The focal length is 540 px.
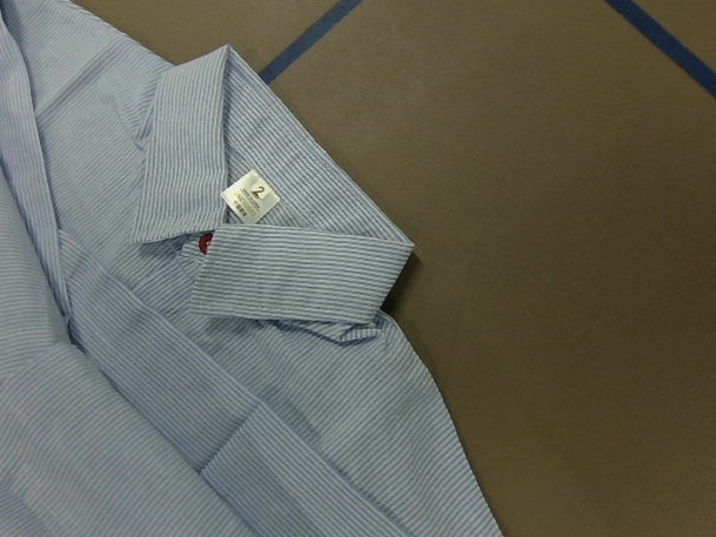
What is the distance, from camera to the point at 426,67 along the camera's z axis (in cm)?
30.0

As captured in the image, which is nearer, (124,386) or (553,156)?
(553,156)

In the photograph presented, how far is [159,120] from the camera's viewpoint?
317 millimetres

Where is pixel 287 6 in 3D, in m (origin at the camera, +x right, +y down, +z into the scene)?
(-0.042, -0.154, 0.320)

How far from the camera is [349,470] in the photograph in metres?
0.265

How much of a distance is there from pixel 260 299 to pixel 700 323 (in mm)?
214

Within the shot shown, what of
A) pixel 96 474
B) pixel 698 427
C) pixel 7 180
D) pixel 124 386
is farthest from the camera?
pixel 7 180

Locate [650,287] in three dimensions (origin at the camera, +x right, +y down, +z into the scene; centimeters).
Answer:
(14.1, 0.9, 26.1)

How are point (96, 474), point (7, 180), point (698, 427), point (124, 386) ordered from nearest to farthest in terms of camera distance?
point (698, 427), point (96, 474), point (124, 386), point (7, 180)

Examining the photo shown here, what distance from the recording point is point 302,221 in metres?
0.293

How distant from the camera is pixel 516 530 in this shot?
253 millimetres

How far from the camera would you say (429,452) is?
0.257 meters

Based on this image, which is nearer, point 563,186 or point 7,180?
point 563,186

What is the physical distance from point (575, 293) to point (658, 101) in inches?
4.24

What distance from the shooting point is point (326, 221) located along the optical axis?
0.944 feet

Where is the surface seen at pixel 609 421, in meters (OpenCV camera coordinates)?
(0.117, 0.071, 0.253)

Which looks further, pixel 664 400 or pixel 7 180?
pixel 7 180

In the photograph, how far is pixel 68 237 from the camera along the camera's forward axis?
32.0cm

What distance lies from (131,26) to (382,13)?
0.517 feet

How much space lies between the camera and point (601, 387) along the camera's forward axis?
0.256 metres

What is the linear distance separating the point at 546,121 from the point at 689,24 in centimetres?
8.8

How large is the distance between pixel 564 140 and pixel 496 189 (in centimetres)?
4.3

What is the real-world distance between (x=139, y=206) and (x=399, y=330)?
0.167m
